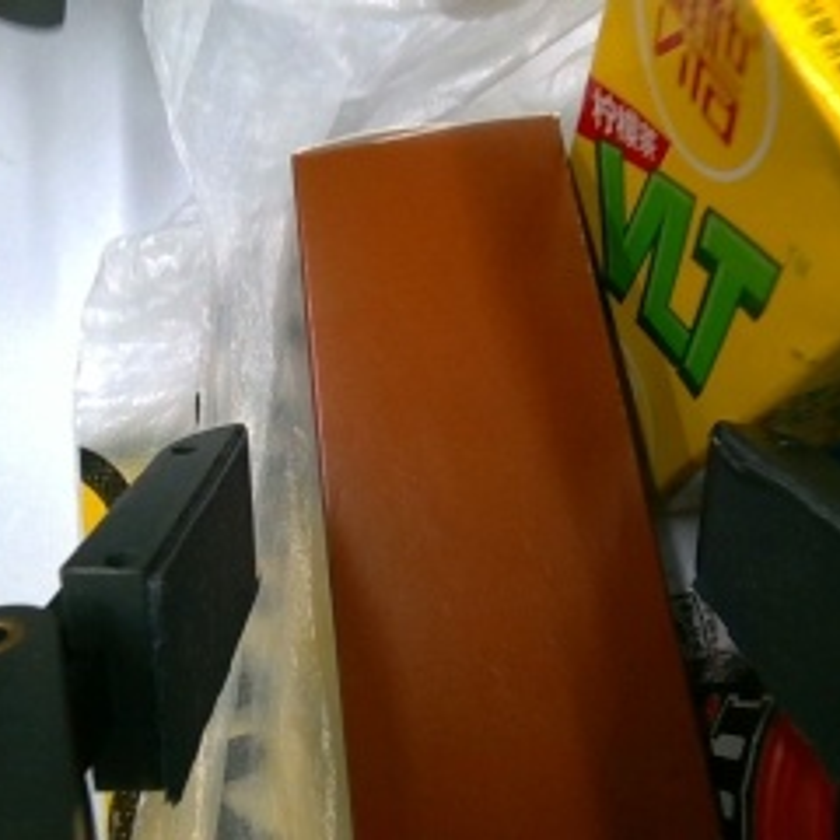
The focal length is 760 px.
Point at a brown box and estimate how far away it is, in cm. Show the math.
Position in the image: (477, 488)
Endpoints: (322, 506), (643, 476)
Size in the image = √((643 − 322)² + (506 − 476)²) = 322 px
Real size ≈ 4.6 cm
Depth = focal length × real size / size in the image = 760 × 4.6 / 322 = 10.9 cm
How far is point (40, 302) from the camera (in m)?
0.19
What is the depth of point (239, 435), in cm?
9.3
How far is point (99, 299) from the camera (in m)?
0.18
